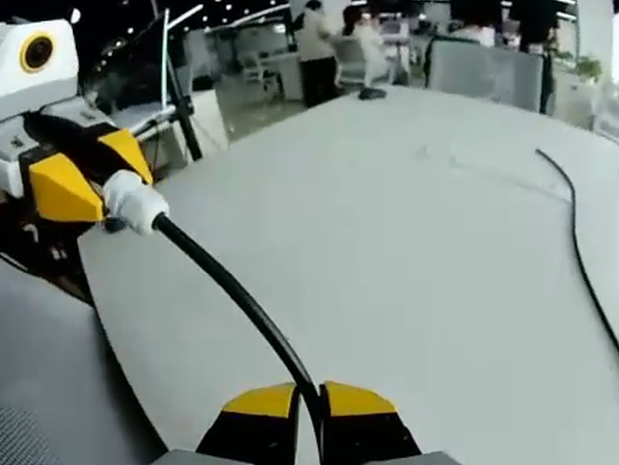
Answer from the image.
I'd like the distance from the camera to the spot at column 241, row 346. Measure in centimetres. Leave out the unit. 26
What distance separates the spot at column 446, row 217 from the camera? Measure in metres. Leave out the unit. 0.37
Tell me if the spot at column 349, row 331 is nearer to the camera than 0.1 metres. no
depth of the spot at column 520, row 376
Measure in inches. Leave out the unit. 7
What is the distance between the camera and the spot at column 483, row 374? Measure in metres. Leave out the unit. 0.19
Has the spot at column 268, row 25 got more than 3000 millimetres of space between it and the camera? yes
